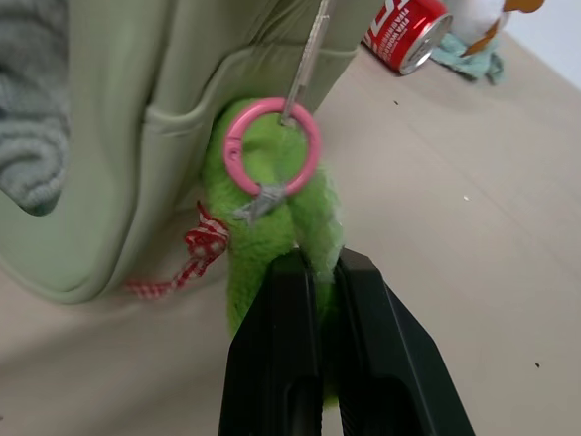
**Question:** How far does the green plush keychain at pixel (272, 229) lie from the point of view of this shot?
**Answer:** Looks like 8.6 cm.

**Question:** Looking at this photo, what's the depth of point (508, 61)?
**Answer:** Somewhere near 43.3 cm.

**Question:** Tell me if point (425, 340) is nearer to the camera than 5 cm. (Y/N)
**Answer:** N

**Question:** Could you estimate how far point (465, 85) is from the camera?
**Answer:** 34.9 cm, roughly.

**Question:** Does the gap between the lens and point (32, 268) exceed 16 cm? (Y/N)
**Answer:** N

